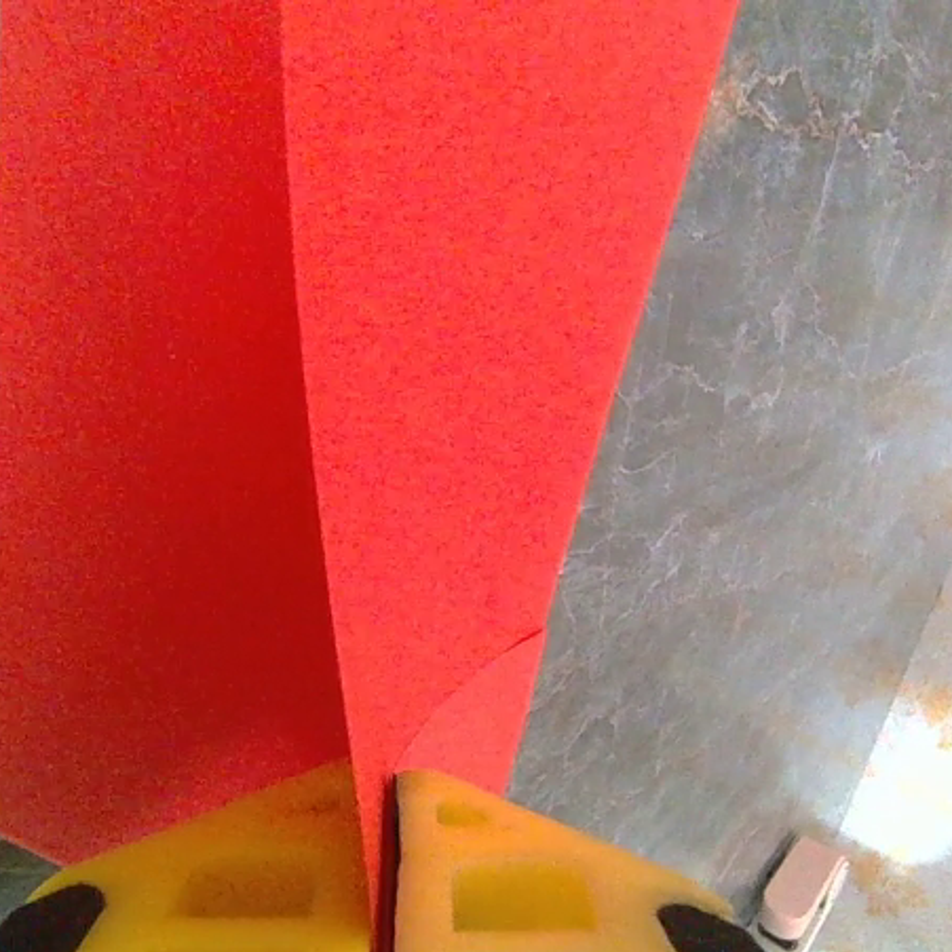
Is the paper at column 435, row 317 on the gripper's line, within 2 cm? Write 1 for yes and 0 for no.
0

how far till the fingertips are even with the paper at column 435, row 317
0.028 m

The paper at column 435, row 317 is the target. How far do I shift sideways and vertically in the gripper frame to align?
0.004 m right, then 0.050 m up

